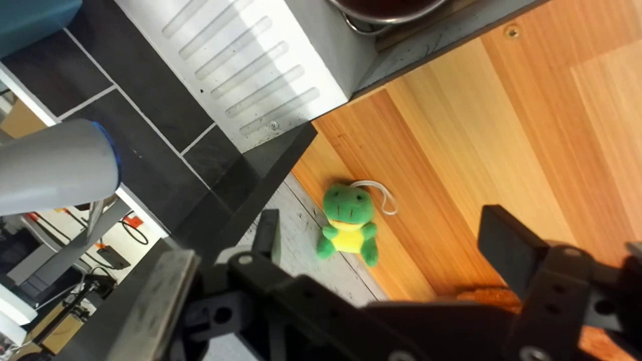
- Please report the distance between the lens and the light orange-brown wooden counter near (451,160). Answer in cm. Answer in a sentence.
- The camera is separated from the light orange-brown wooden counter near (451,160) by 24.6 cm.
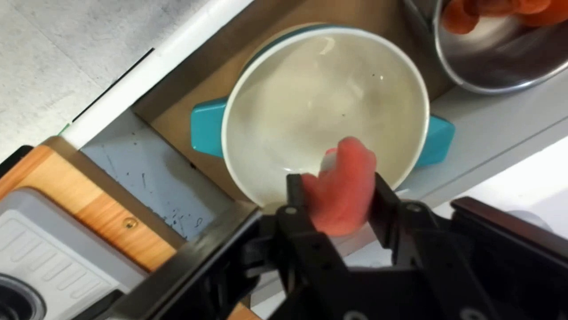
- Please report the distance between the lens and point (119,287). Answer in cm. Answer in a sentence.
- The camera is separated from point (119,287) by 19.0 cm.
